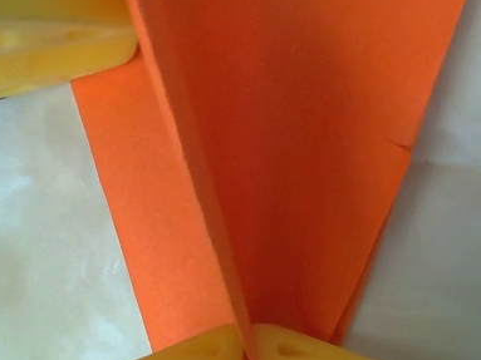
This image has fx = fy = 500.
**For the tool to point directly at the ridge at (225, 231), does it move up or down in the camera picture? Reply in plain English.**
Needs to go up.

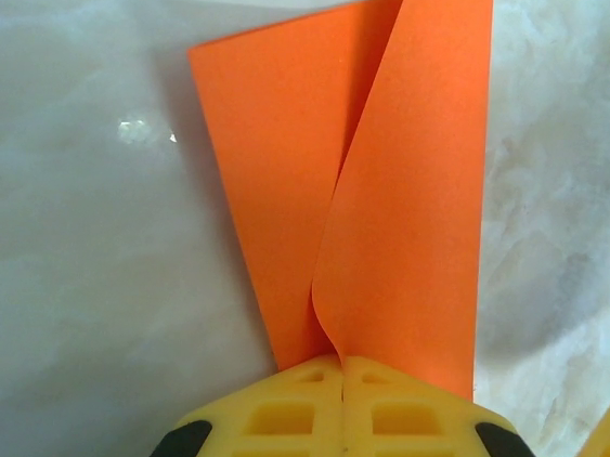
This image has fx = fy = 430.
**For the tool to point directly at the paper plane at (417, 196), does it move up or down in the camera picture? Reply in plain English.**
Needs to go up.

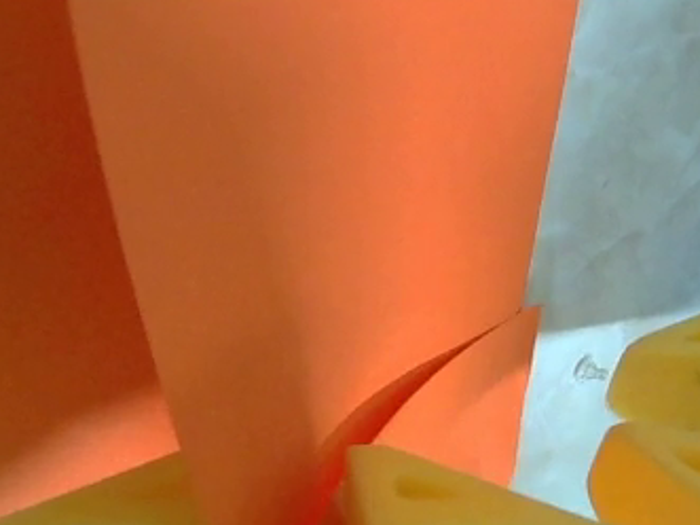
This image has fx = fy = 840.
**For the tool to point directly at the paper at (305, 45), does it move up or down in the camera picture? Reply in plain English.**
Needs to go up.

